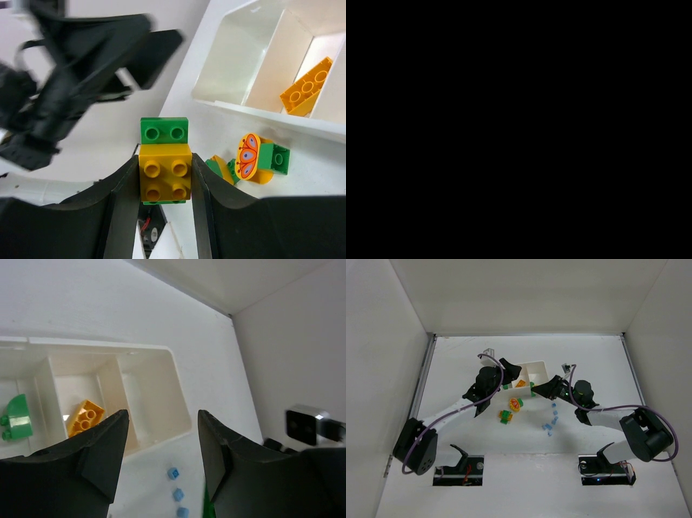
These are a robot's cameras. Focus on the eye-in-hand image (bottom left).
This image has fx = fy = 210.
Going by depth from the camera, is the orange brick located at <85, 416> the nearer one relative to the green brick located at <17, 418>? True or false?
Answer: false
Going by depth from the camera, is the point at <120, 332> the nearer one relative to the point at <9, 364>? True or false?
Answer: false
Going by depth from the camera, is the tray located at <97, 344> the nearer one relative to the point at <168, 430>? True or false?
Answer: true
Going by depth from the camera, is the point at <274, 330> the nearer one relative to the point at <329, 387>? True or false?
Answer: false
Going by depth from the camera, is the point at <87, 398> the nearer one relative to the point at <132, 379>? True or false?
Answer: true
